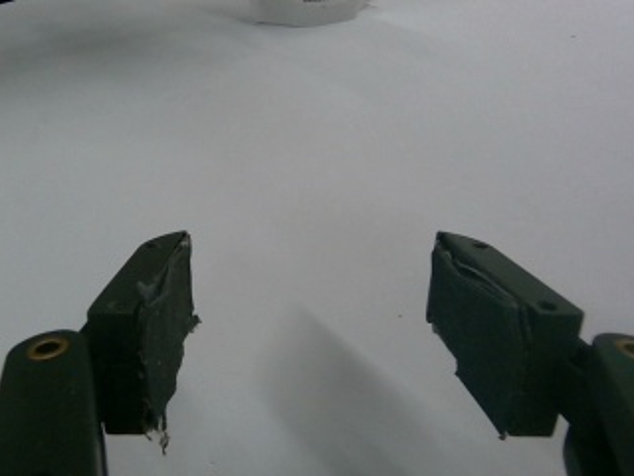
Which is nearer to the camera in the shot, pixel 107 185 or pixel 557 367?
pixel 557 367

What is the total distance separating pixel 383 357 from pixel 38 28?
12.84 inches

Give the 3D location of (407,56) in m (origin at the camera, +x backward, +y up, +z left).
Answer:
(-0.271, 0.112, -0.055)

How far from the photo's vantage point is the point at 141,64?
0.840ft

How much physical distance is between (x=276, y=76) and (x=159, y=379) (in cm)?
21.3

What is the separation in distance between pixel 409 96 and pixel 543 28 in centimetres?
13.5

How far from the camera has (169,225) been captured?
0.548 feet

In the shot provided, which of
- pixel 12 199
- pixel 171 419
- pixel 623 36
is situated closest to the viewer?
pixel 171 419

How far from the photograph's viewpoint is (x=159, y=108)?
0.224 metres

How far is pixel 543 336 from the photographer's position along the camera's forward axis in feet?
0.235

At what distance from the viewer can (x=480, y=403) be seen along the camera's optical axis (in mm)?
84

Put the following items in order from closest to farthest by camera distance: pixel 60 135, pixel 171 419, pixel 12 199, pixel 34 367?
pixel 34 367 < pixel 171 419 < pixel 12 199 < pixel 60 135

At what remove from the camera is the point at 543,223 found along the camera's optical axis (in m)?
0.178

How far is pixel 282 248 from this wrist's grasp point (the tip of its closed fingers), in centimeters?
5.0

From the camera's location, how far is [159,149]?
0.655 ft

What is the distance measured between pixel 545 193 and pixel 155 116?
0.188 metres

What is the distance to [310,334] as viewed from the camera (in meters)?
0.139

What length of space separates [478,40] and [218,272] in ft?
0.787

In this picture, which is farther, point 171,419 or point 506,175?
point 506,175

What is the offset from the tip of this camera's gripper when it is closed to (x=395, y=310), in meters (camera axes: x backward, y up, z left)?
(-0.034, -0.018, -0.028)

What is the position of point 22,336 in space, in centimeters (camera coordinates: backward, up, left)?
(-13.1, -3.2, 9.6)

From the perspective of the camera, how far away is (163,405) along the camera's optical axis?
7.5 centimetres

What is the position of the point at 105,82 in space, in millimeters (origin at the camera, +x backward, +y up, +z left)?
(-240, 91, 124)

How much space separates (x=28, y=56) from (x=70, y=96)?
6.8 centimetres

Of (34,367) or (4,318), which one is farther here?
(4,318)

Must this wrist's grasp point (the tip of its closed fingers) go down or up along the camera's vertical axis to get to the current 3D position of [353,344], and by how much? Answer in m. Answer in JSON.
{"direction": "down", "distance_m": 0.027}

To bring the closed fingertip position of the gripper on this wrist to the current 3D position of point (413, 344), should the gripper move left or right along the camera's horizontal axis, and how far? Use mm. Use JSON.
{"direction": "right", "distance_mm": 32}
